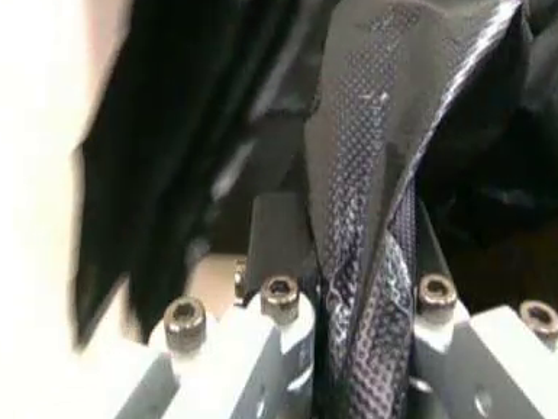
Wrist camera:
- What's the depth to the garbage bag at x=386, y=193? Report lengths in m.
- approx. 0.093 m
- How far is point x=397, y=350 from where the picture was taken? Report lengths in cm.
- approx. 8.7 cm
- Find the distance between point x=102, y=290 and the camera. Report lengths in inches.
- approx. 12.1 in
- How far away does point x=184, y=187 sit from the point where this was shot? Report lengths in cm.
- approx. 28.4 cm
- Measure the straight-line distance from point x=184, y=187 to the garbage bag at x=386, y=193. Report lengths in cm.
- approx. 20.6 cm
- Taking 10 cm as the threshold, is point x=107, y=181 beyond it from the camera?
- yes
